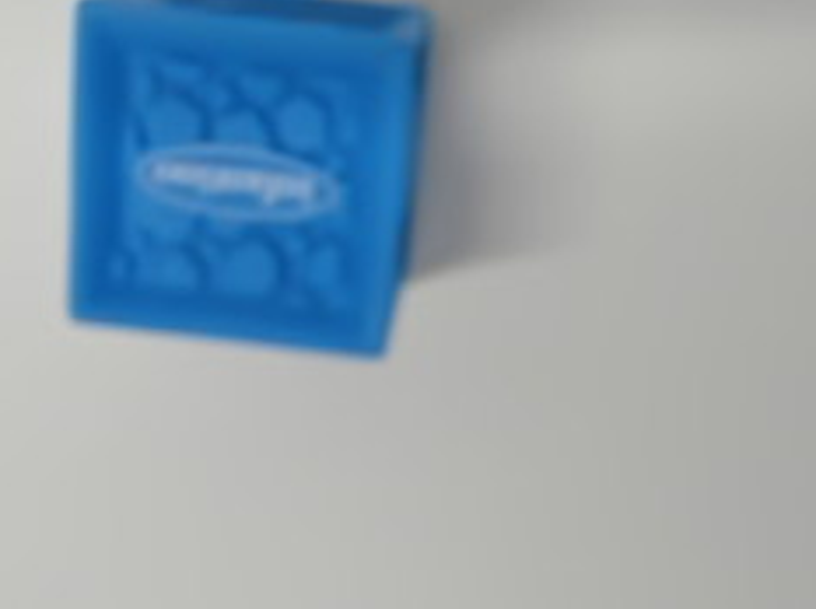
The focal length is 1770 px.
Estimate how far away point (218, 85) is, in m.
0.285
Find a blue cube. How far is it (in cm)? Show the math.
Location: (250, 120)
Edge pixels: (74, 142), (414, 182)
Size in pixels = √((414 - 74)² + (182 - 142)²) = 342 px
Physical size ≈ 5.5 cm
Depth = focal length × physical size / size in pixels = 1770 × 5.5 / 342 = 28.5 cm
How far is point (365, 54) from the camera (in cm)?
28.3
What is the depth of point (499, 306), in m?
0.344
